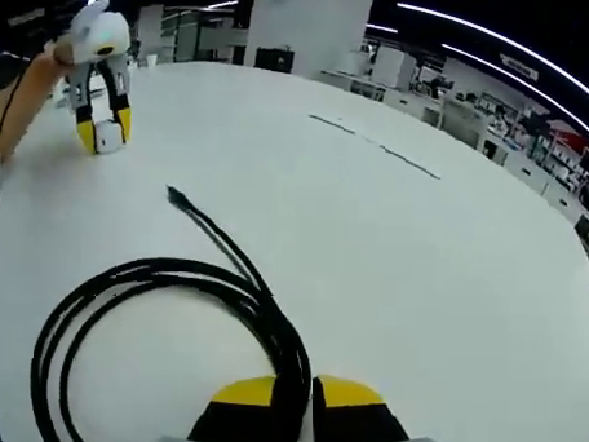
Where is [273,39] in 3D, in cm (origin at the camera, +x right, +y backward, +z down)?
(-26.1, -283.7, -227.8)

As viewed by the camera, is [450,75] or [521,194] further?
[450,75]

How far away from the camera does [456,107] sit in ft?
5.381

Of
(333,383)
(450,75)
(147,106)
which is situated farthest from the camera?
(450,75)

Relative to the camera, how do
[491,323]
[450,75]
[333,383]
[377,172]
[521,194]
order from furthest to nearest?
[450,75], [521,194], [377,172], [491,323], [333,383]

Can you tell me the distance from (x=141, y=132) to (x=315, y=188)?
290 mm

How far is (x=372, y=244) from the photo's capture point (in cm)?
22.8

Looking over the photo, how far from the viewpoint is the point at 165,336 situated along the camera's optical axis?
0.420 feet

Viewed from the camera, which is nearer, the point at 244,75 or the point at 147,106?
the point at 147,106

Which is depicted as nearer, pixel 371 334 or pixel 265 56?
pixel 371 334

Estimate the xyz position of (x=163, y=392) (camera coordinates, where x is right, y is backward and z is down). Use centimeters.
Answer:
(-6.5, -10.2, 8.1)

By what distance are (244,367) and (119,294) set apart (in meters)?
0.093

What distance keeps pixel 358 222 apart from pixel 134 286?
19.4 cm

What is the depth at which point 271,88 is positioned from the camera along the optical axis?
79.1 centimetres

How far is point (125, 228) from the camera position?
0.624 feet

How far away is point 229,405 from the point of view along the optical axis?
0.076 meters

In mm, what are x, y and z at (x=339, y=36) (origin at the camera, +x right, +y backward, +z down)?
(526, -2765, -2292)

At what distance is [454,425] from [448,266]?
15.2 cm

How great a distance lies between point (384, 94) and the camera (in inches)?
88.38

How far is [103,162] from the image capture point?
0.898 ft

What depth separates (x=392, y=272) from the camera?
0.205 meters

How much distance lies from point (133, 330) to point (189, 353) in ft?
0.121

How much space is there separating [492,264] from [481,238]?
1.96 inches
